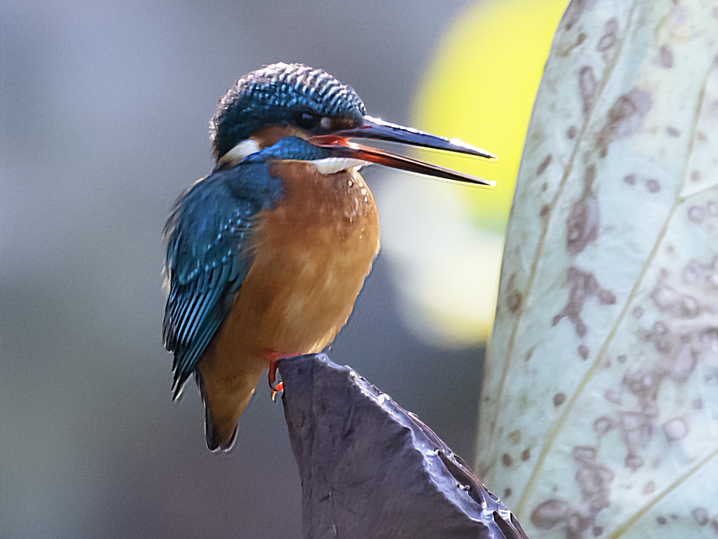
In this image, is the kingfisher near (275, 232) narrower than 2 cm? No
